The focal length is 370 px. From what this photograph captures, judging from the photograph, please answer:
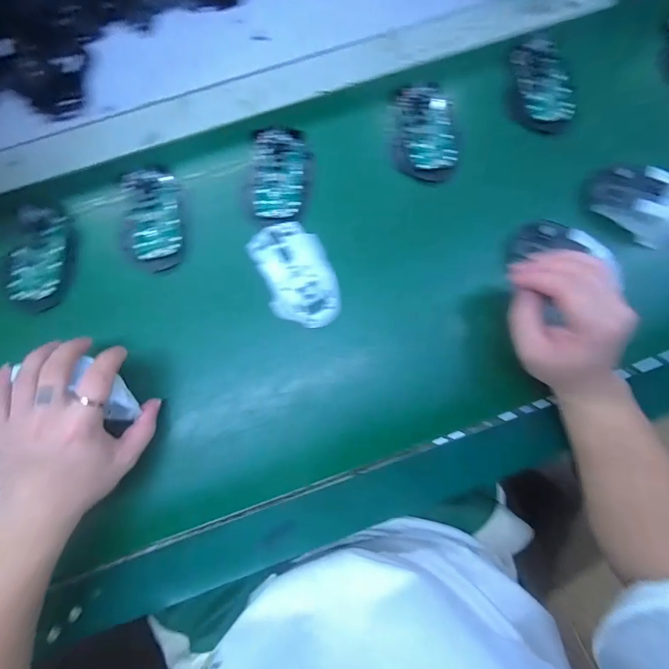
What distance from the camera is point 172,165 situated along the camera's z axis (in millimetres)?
411

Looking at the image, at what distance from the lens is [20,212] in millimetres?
387

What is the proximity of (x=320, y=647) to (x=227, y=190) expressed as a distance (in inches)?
16.67

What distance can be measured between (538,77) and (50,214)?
55.7 cm

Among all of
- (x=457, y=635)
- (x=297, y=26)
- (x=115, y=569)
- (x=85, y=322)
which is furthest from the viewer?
(x=297, y=26)

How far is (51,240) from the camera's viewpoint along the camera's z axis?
39.3 centimetres

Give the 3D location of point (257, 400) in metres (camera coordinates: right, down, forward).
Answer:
(-0.078, 0.067, 0.379)

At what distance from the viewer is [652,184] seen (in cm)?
36.9

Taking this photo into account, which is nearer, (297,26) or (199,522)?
(199,522)

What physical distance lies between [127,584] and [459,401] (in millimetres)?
364

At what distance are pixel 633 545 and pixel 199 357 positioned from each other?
0.421 metres

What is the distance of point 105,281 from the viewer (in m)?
0.390

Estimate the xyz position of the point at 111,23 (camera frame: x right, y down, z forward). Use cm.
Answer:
(-26.0, -36.3, 43.6)

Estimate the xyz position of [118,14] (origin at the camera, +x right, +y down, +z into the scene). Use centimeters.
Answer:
(-25.3, -37.4, 43.7)

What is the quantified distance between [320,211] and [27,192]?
1.006ft

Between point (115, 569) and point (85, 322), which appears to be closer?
point (115, 569)

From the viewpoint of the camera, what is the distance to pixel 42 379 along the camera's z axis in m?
0.298

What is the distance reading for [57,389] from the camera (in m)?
0.296

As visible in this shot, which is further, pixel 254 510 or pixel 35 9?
pixel 35 9

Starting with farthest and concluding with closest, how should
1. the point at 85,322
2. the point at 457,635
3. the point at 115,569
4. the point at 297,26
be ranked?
the point at 297,26
the point at 85,322
the point at 115,569
the point at 457,635

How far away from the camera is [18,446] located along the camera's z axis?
28.1cm

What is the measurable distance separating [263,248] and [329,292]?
0.257 ft

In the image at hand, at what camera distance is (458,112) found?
43.0cm
